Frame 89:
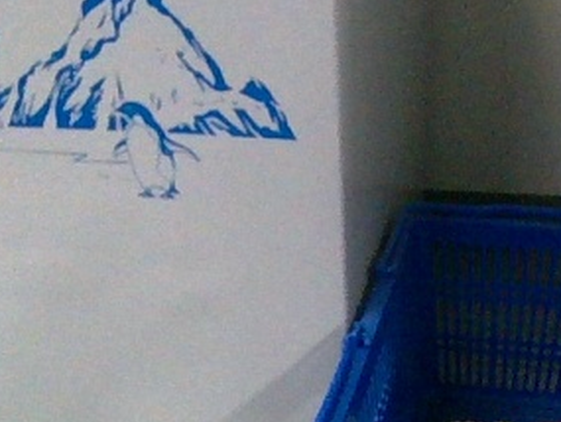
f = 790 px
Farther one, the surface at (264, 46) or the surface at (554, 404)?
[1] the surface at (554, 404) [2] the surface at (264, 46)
1

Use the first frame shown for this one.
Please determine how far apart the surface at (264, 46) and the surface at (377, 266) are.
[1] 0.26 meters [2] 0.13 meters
1

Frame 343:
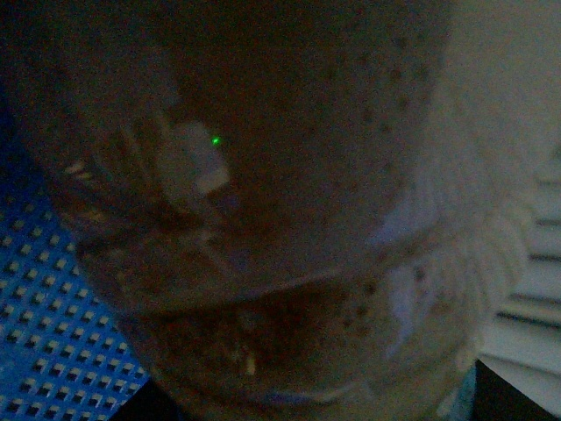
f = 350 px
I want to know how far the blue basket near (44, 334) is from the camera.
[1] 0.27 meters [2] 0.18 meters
1

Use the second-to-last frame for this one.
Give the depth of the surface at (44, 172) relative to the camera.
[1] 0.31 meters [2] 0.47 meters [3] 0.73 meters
3

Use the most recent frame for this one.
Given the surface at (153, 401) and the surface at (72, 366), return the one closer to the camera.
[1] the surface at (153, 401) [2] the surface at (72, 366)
1

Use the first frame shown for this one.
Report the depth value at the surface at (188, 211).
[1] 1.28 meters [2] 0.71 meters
2

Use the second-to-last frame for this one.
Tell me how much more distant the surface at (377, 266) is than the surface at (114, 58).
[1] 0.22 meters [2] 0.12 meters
2

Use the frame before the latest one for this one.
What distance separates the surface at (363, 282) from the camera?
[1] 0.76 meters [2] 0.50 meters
1

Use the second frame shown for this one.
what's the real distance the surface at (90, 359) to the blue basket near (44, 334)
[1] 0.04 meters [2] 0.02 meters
1

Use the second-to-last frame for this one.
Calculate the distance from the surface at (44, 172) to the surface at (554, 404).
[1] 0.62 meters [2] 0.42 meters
1

